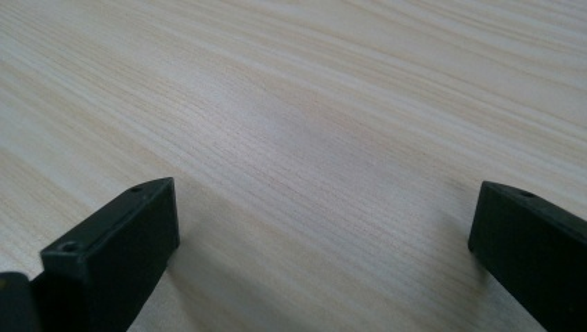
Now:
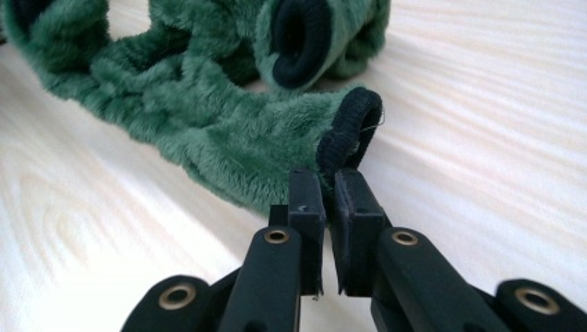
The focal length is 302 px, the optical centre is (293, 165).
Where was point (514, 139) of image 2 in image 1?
[456, 33]
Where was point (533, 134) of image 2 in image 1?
[475, 28]
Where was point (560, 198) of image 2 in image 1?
[503, 90]
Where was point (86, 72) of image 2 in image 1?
out of view
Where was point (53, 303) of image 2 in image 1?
out of view
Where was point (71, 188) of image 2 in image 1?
out of view
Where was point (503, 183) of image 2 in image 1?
[447, 78]
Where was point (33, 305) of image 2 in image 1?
out of view
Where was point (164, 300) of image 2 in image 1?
on the gripper
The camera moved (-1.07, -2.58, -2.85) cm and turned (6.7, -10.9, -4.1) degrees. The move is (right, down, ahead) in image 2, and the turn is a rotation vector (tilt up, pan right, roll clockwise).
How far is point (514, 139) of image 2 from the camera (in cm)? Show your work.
In image 1: (456, 33)
Lens distortion: small
Without the rotation = (456, 33) rotated by (-6.7, 10.9, 4.1) degrees = (539, 74)
Parallax in y = 74 − 139 = -65 px
Pixels from centre = 74 − 165 = -91 px
Depth = (focal length × move down − pixels from centre × move ahead) ÷ parallax = (302 × (-2.58) − (-91) × (-2.85)) ÷ (-65) = (-779.16 − 259.35) ÷ (-65) = -1038.51 ÷ (-65) = 16.0 cm
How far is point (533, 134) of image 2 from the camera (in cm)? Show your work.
In image 1: (475, 28)
Lens distortion: small
Without the rotation = (475, 28) rotated by (-6.7, 10.9, 4.1) degrees = (563, 68)
Parallax in y = 68 − 134 = -66 px
Pixels from centre = 68 − 165 = -97 px
Depth = (focal length × move down − pixels from centre × move ahead) ÷ parallax = (302 × (-2.58) − (-97) × (-2.85)) ÷ (-66) = (-779.16 − 276.45) ÷ (-66) = -1055.61 ÷ (-66) = 16.0 cm
